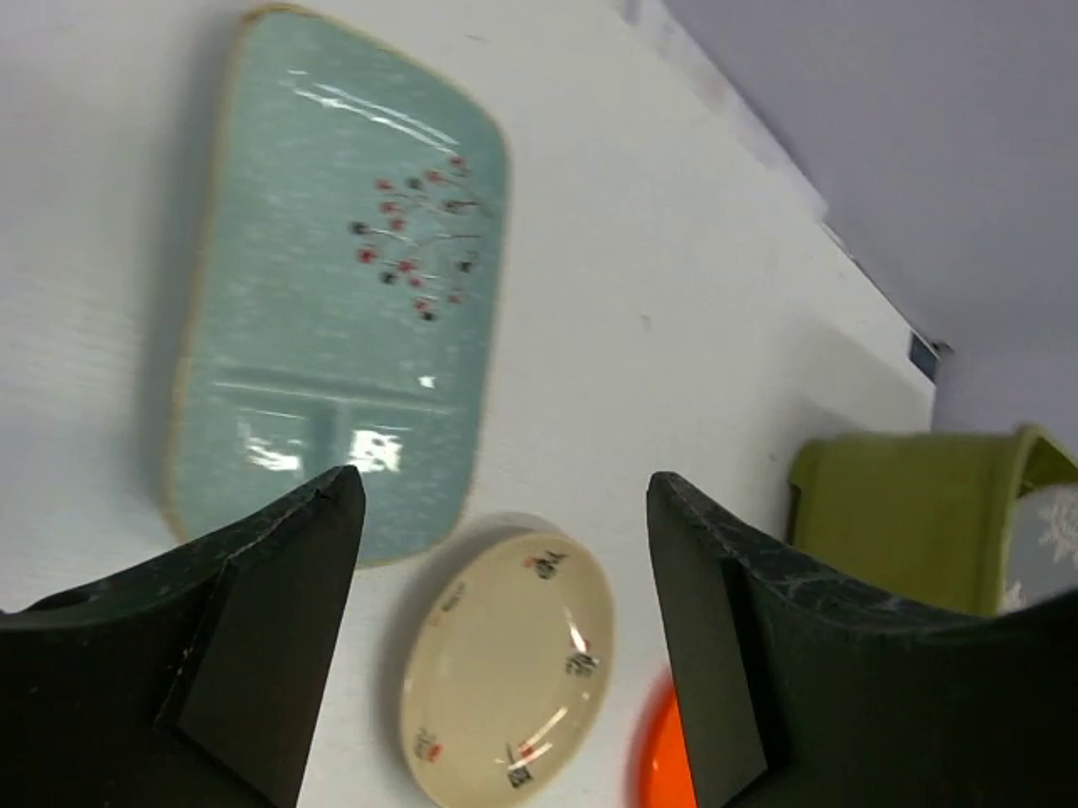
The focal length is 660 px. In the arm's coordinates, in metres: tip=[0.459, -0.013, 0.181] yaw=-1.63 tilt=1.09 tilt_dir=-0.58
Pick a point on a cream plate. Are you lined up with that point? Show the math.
Cream plate: pixel (511, 660)
Where the gripper would land if it went straight down: (240, 447)
Error right in the picture ~ 0.148 m
Error up in the picture ~ -0.125 m
Picture right, in the arm's axes = (cos(yaw), sin(yaw)) = (cos(-1.63), sin(-1.63)) = (-0.059, -0.998)
Picture up, in the arm's axes = (-sin(yaw), cos(yaw)) = (0.998, -0.059)
Move = error right * picture right + error up * picture up = 0.148 * (-0.059, -0.998) + (-0.125) * (0.998, -0.059) = (-0.133, -0.140) m
Target = tip + move = (0.459, -0.013) + (-0.133, -0.140) = (0.326, -0.153) m
Length of the move = sqrt((-0.133)**2 + (-0.140)**2) = 0.193 m
Lined up (within 0.02 m)? 0.193 >= 0.02, so no
